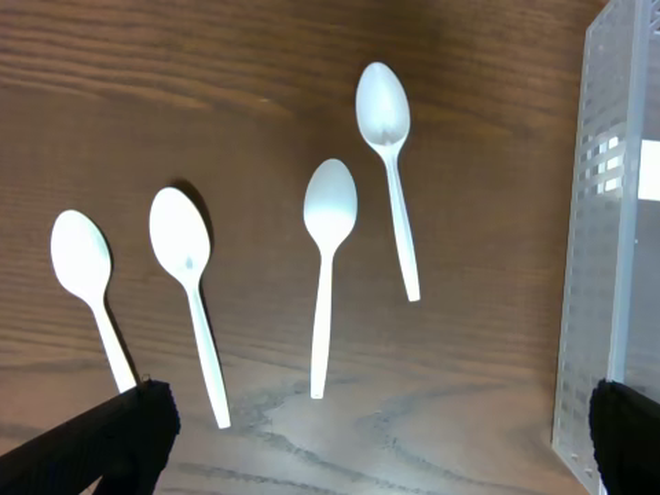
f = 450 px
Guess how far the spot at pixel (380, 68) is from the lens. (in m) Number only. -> 0.309
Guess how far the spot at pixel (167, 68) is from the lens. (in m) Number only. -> 0.331
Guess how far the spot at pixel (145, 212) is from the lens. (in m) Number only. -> 0.328
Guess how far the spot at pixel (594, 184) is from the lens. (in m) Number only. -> 0.277
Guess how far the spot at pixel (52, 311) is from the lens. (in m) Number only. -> 0.328
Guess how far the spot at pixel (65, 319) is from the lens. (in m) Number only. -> 0.328
